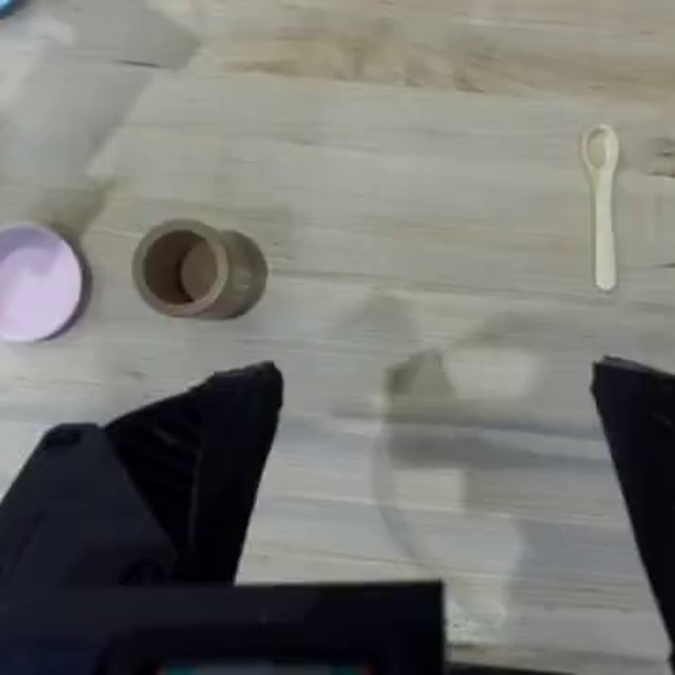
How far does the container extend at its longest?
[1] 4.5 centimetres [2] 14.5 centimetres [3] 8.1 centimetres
3
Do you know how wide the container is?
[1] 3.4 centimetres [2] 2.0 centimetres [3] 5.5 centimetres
3
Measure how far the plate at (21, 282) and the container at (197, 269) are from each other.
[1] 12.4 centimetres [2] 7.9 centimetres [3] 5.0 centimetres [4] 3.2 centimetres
1
